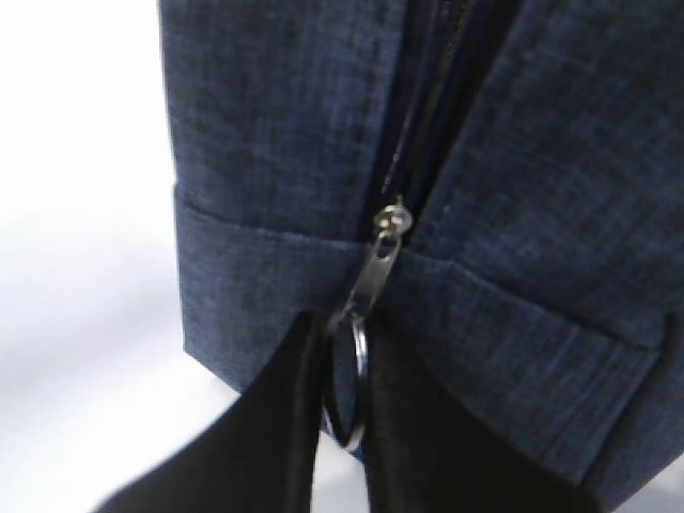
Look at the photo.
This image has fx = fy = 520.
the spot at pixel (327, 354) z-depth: 11 centimetres
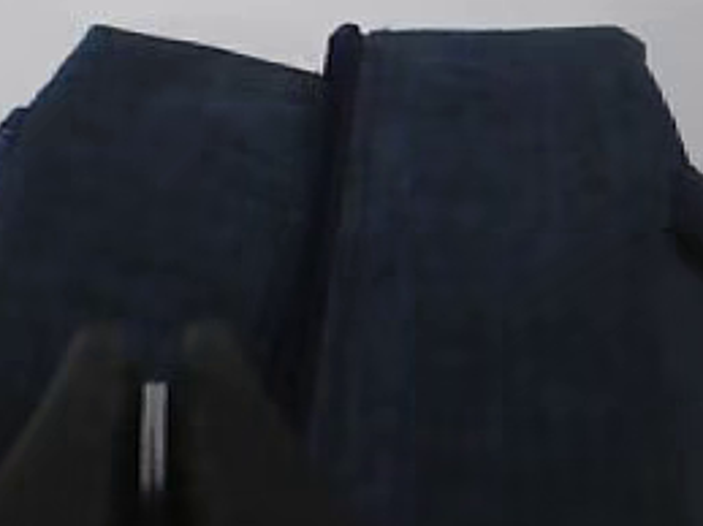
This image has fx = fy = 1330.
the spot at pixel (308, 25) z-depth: 50 centimetres
